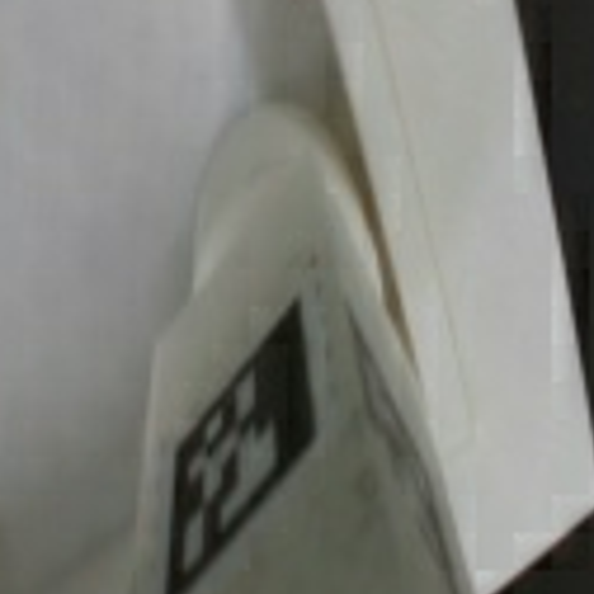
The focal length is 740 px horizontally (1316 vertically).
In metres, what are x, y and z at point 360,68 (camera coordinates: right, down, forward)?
(0.010, -0.021, 0.119)

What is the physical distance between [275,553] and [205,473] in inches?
0.81

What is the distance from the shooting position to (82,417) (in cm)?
15.7

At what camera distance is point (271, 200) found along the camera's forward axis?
4.66 inches

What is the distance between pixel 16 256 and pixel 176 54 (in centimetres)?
3.9

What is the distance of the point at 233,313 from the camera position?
4.21 inches

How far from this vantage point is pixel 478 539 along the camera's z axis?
13.8cm

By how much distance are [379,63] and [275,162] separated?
2.2 centimetres

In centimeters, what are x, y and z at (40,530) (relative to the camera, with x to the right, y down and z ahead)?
(-5.4, 2.8, 16.1)

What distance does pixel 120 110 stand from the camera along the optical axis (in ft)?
0.475

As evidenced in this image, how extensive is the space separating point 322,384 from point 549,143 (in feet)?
0.300

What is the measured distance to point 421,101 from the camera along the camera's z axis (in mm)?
120

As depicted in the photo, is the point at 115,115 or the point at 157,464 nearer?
the point at 157,464

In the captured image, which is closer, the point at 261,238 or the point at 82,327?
the point at 261,238

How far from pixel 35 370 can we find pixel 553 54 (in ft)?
0.365

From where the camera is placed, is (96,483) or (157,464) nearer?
(157,464)

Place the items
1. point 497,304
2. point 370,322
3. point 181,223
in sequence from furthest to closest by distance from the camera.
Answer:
point 181,223 > point 497,304 > point 370,322

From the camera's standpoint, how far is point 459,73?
0.120 meters

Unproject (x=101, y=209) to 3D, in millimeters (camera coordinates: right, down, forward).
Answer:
(-38, -10, 148)

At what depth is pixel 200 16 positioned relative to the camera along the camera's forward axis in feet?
0.466

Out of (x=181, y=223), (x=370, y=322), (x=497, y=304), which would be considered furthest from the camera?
(x=181, y=223)

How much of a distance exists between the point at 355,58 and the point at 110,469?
2.98 inches

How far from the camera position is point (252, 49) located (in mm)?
144
